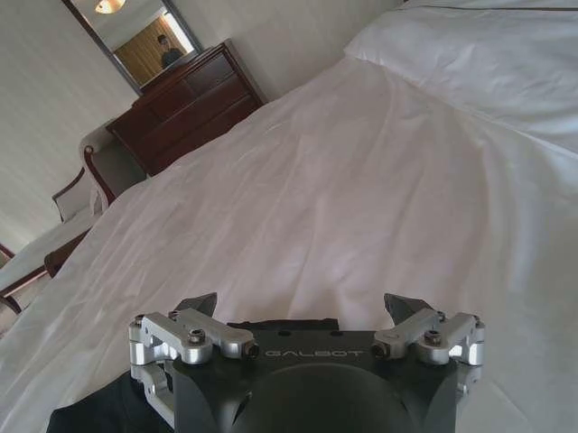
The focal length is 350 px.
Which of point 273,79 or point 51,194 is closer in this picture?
point 273,79

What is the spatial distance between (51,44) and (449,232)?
141.22 inches

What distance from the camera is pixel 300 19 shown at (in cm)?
291.3

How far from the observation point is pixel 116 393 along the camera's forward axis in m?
0.452

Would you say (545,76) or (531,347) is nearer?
(531,347)

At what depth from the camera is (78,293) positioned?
866mm

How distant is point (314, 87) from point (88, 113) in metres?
2.813

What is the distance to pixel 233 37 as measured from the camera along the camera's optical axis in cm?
294.9

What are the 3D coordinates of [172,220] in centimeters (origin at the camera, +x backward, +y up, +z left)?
(-86.3, -0.3, 27.6)

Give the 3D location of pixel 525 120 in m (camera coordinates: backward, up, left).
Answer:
(-0.414, 0.117, -0.284)

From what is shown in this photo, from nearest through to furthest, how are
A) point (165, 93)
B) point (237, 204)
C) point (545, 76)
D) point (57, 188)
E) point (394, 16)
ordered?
point (545, 76)
point (237, 204)
point (394, 16)
point (165, 93)
point (57, 188)

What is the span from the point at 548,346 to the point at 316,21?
321.0cm

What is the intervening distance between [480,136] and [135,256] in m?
0.720

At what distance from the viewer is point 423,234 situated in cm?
38.4

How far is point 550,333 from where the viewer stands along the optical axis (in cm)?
23.0

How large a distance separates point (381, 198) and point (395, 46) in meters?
0.549

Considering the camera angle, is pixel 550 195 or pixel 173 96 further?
pixel 173 96

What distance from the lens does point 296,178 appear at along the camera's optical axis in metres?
0.654

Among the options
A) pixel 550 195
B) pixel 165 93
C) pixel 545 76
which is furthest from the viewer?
pixel 165 93

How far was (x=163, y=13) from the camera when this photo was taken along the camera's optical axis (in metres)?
2.799

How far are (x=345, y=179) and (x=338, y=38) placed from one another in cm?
288.5

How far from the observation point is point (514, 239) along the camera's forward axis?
1.007 ft

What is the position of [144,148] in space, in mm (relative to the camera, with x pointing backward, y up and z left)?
(-2890, 583, 1149)
